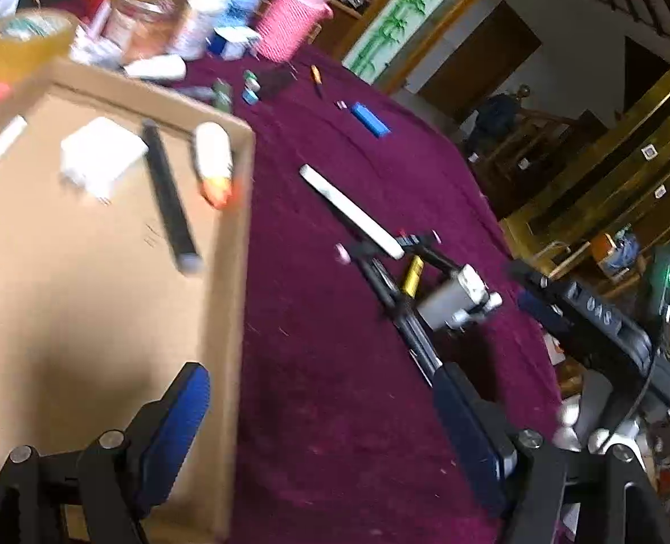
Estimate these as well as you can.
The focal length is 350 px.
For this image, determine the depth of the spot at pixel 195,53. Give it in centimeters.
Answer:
36.5 centimeters.
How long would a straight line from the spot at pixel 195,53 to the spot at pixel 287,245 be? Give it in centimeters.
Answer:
30.9 centimeters.
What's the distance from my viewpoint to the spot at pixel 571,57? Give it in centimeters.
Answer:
352.6 centimeters.
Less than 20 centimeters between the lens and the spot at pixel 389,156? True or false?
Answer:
False.
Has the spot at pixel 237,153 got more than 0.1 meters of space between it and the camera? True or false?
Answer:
True.
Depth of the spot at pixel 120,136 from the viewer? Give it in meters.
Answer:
0.206 meters.
